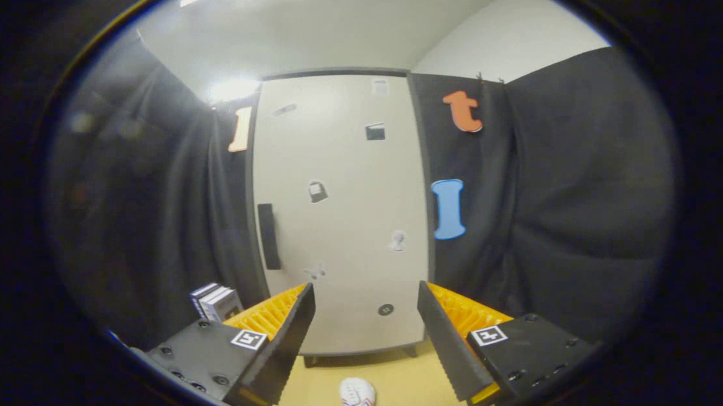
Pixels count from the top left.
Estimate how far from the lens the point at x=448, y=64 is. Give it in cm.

About 139.5 cm

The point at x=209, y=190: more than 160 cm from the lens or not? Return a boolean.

False

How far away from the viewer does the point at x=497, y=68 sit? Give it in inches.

About 34.6 in

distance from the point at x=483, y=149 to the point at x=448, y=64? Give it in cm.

About 125.3 cm

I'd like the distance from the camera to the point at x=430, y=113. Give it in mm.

About 898 mm

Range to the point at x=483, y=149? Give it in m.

About 0.879 m

